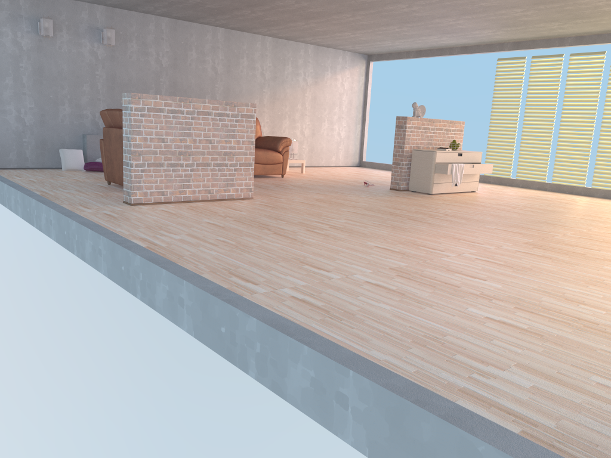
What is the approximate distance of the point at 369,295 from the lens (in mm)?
2738

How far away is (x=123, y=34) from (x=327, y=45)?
13.6ft

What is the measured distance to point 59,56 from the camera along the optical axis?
777cm

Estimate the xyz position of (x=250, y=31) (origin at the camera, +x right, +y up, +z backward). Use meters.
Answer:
(-0.98, 3.56, -9.53)

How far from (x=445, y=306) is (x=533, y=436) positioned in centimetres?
112

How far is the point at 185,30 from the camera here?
29.3ft

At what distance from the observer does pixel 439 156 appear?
24.0 feet

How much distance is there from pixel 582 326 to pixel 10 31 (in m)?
7.91

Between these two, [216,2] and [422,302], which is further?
[216,2]

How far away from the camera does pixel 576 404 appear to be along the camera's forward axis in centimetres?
173

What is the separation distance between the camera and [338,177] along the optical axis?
30.4ft

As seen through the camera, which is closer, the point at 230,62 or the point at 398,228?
the point at 398,228

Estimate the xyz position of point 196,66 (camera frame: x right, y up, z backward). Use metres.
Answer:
(-1.90, 2.82, -9.17)

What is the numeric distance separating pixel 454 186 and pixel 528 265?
4.23 m

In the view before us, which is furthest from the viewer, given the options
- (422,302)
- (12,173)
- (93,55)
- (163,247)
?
(93,55)

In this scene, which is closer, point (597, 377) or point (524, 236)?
point (597, 377)

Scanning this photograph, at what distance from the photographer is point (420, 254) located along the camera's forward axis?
371 centimetres

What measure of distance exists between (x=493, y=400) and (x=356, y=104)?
1061cm

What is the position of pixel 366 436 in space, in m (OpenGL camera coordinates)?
(0.18, -0.60, -1.54)

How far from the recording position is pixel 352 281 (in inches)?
117

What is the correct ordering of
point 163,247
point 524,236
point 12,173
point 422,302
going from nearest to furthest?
point 422,302 < point 163,247 < point 524,236 < point 12,173

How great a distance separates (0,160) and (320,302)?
676 centimetres

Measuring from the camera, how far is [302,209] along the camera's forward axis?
17.9ft
